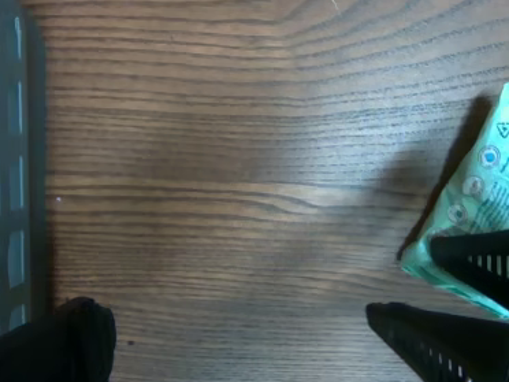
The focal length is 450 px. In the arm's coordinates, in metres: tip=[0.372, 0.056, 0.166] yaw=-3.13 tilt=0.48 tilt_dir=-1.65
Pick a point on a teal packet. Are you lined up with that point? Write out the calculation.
Teal packet: at (486, 203)
Going straight down, the gripper lands at: (303, 232)
Gap right in the image ≈ 0.102 m
Gap up in the image ≈ 0.019 m
Image right, in the arm's axes = (cos(yaw), sin(yaw)) = (cos(-3.13), sin(-3.13)) = (-1.000, -0.012)
Image up, in the arm's axes = (-sin(yaw), cos(yaw)) = (0.012, -1.000)
Move = gap right * image right + gap up * image up = 0.102 * (-1.000, -0.012) + 0.019 * (0.012, -1.000) = (-0.102, -0.020) m
Goal = tip + move = (0.372, 0.056) + (-0.102, -0.020) = (0.270, 0.036) m
Length of the move = sqrt((-0.102)^2 + (-0.020)^2) = 0.104 m
Lined up (within 0.02 m)? 0.104 >= 0.02, so no
